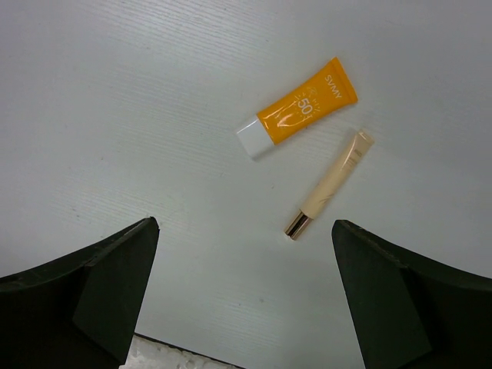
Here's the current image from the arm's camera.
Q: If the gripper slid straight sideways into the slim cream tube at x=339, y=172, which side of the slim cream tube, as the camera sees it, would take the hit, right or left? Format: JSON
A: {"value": "left"}
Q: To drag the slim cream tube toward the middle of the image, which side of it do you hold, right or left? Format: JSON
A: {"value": "left"}
